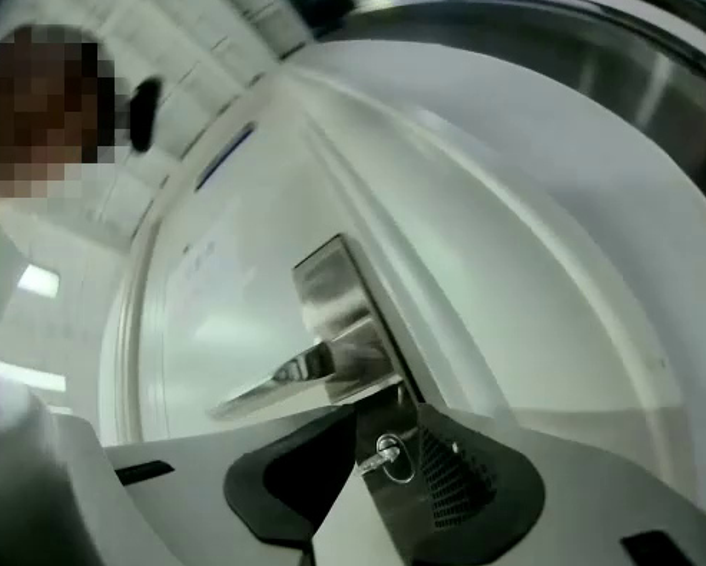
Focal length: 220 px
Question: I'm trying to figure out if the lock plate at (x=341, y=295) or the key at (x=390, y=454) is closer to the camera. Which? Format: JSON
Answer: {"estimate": "key"}

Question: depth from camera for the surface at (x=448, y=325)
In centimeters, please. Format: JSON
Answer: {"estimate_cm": 11.7}

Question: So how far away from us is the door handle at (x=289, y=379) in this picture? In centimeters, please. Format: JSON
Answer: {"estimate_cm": 12.1}

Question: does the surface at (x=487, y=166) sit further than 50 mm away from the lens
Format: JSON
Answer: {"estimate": true}

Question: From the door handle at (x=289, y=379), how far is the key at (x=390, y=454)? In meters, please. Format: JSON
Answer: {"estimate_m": 0.091}

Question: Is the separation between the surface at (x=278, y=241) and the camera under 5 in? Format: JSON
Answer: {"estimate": false}

